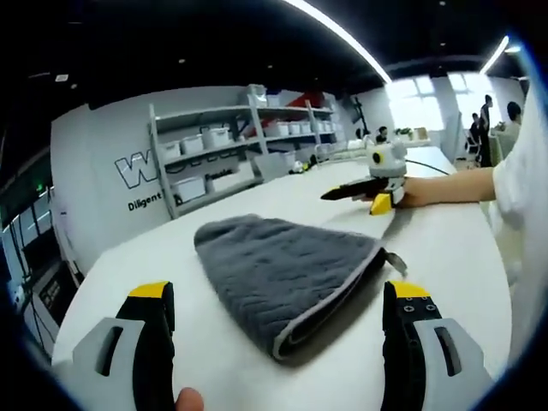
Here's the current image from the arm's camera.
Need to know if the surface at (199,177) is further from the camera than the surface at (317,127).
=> No
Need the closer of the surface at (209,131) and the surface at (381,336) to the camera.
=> The surface at (381,336)
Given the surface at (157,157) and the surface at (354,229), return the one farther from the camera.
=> The surface at (157,157)
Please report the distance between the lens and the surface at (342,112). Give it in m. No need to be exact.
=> 4.9 meters
